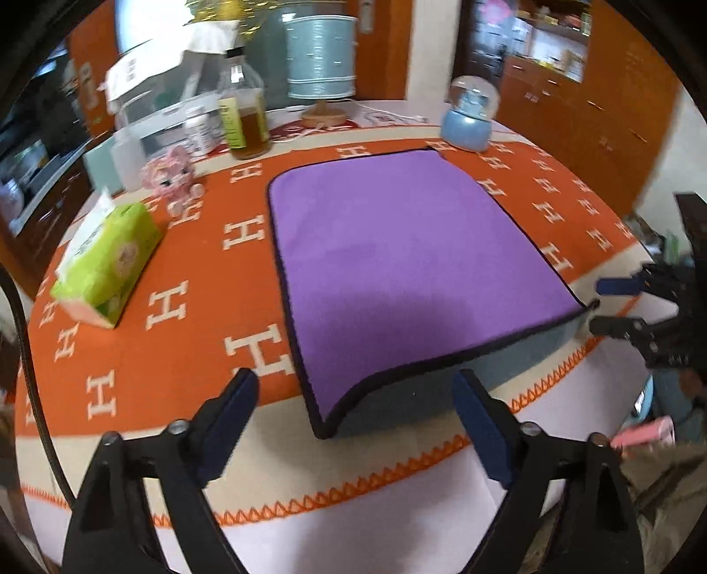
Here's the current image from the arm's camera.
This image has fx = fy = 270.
the purple towel at (398, 261) camera distance:
248 mm.
the pink toy at (172, 177) depth from viewpoint:
272 mm.
the spot at pixel (419, 204) range from camera:
301 mm.
distance camera to the orange tablecloth at (199, 283):
236 mm.
3D distance between the blue snow globe at (471, 115) and the pink toy at (172, 177):
491 mm.
